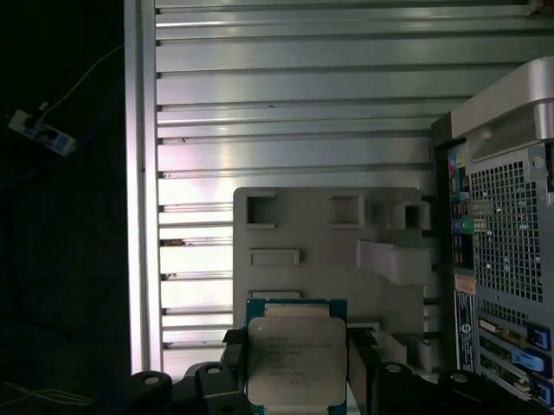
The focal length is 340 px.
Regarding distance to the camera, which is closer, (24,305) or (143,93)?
(143,93)

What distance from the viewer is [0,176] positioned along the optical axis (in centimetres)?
120.2

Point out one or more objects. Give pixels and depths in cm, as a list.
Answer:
- cpu (296,358): 14.1 cm

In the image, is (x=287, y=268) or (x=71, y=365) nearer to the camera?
(x=287, y=268)

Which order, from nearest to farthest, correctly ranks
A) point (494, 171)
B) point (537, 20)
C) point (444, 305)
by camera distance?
point (494, 171), point (444, 305), point (537, 20)

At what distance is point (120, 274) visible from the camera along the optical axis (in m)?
1.20

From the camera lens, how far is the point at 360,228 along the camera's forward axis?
39.2 centimetres

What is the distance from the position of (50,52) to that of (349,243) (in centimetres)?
138.9

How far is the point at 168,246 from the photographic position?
1.304 ft

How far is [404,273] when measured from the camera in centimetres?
25.3

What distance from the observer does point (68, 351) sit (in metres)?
1.19

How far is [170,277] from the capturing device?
0.40m

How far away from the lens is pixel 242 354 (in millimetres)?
133

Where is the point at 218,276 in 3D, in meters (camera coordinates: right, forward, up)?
(-0.067, 0.396, -0.075)

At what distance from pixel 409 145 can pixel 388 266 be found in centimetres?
19.4

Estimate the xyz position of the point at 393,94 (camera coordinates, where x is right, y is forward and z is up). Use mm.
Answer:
(138, 404, 139)

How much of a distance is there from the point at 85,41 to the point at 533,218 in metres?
1.47

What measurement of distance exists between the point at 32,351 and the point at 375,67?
1423 mm
